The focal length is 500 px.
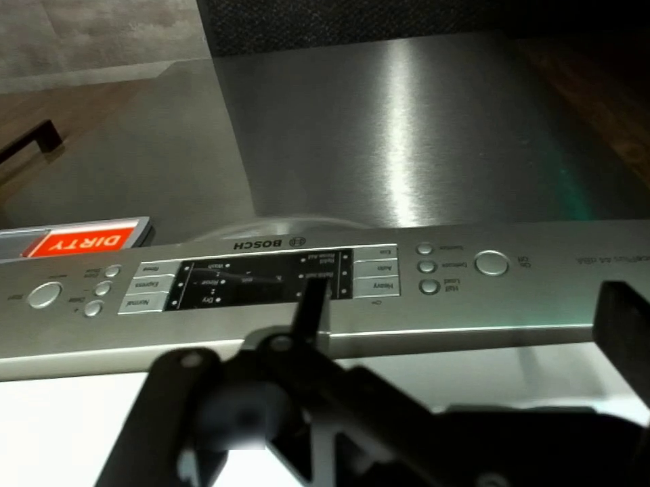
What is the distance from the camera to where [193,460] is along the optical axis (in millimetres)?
86

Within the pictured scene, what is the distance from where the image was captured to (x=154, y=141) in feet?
1.996

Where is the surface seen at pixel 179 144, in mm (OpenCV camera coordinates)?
(-166, -114, 589)

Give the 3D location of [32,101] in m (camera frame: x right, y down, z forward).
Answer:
(-0.508, -0.248, 0.919)

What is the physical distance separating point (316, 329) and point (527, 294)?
7.96 inches

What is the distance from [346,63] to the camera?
30.69 inches

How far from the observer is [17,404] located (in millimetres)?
302

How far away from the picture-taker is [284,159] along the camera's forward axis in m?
0.513

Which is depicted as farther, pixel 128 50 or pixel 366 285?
pixel 128 50

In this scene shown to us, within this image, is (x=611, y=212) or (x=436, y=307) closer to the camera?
(x=436, y=307)

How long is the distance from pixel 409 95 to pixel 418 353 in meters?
0.427

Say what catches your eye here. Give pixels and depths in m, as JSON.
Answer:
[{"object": "round start button", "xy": [44, 294], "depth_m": 0.354}, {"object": "dark display", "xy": [255, 278], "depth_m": 0.330}]

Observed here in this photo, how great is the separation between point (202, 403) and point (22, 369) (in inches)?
10.96

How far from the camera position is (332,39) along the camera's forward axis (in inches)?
37.63

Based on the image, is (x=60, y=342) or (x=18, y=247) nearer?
(x=60, y=342)

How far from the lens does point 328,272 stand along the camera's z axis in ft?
1.063

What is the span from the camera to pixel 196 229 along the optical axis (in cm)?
42.1

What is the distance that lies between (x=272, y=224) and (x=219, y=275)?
0.085m
